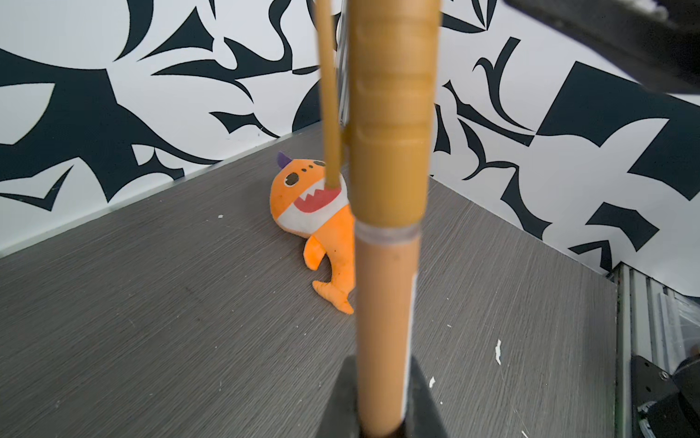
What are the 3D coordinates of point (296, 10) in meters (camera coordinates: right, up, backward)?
(-0.104, 0.393, -0.613)

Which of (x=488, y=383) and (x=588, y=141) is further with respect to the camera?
(x=588, y=141)

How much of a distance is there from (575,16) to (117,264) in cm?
52.4

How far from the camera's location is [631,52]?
0.240 ft

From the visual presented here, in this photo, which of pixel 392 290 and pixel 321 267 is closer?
pixel 392 290

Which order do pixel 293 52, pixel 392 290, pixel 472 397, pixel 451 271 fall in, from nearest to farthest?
1. pixel 392 290
2. pixel 472 397
3. pixel 451 271
4. pixel 293 52

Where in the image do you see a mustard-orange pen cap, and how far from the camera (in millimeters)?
(391, 76), 40 millimeters

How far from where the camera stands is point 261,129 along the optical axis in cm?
69.5

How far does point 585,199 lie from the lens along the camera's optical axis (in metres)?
0.571

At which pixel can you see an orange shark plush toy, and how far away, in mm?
(321, 221), 456 mm

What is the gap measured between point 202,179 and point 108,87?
0.584ft

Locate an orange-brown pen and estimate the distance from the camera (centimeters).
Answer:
(384, 318), 5.6 centimeters

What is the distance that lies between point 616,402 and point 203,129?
75.8cm

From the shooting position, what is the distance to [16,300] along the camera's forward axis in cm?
39.5

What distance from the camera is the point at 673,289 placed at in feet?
1.791

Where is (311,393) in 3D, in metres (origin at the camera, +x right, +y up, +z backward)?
(-0.039, -0.179, -0.362)

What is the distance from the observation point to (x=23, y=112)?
40.3cm

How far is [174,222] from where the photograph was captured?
0.502 meters

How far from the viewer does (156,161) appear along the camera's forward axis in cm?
55.4

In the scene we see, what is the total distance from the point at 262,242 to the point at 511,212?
0.536 m
